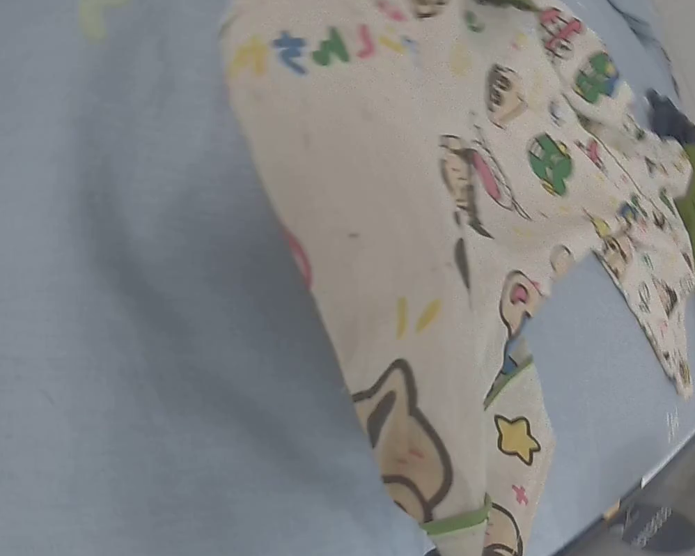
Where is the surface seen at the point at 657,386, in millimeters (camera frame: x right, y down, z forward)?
(292, 93, 249)

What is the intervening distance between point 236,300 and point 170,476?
57mm

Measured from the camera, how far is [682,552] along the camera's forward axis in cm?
12.4

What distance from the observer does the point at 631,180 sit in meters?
0.304

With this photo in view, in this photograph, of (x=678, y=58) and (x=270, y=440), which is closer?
(x=270, y=440)

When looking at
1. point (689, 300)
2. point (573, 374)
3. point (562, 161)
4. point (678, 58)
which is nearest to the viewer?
point (573, 374)

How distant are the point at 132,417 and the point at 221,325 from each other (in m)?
0.038

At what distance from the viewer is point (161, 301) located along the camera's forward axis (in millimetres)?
112

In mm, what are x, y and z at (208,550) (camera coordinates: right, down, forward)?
(-49, 79, 94)

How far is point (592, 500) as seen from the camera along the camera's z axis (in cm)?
16.9

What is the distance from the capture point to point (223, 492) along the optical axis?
10.2 cm

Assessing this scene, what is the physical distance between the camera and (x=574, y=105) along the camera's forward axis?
0.827 ft

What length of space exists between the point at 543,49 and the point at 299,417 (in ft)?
0.912

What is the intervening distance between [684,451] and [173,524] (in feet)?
1.647

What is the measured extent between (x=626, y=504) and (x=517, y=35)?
0.373 meters

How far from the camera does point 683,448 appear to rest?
27.7cm

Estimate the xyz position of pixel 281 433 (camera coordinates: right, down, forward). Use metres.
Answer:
(-0.024, 0.049, 0.115)

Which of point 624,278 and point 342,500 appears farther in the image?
point 624,278

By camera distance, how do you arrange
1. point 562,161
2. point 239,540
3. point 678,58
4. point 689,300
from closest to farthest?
point 239,540 < point 562,161 < point 689,300 < point 678,58

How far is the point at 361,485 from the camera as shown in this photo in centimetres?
11.9

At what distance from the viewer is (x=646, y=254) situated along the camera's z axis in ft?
0.960

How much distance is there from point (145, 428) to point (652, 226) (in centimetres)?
46.3

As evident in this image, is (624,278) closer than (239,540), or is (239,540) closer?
(239,540)
